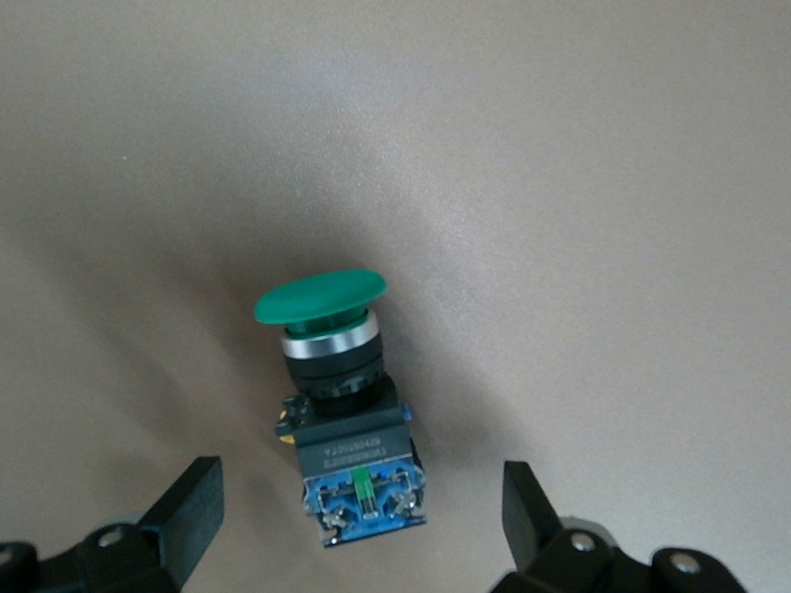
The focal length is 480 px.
Would you mind estimating how wide the green-capped button is? (Unit: m)
Answer:
roughly 0.017 m
Whats the length of the green-capped button
(Unit: m)
Answer:
Best guess, 0.036 m.
The green-capped button — depth? (Unit: m)
Answer:
Looks like 0.130 m.
